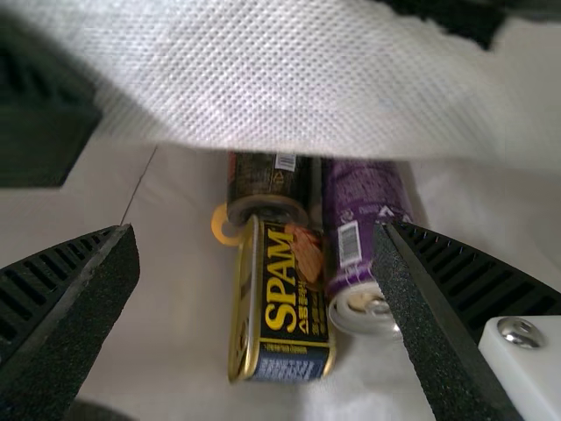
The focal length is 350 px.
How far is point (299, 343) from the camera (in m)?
0.19
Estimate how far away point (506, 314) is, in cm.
7.0
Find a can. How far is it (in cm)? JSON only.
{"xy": [281, 338], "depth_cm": 18.5}
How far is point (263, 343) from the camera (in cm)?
18.2
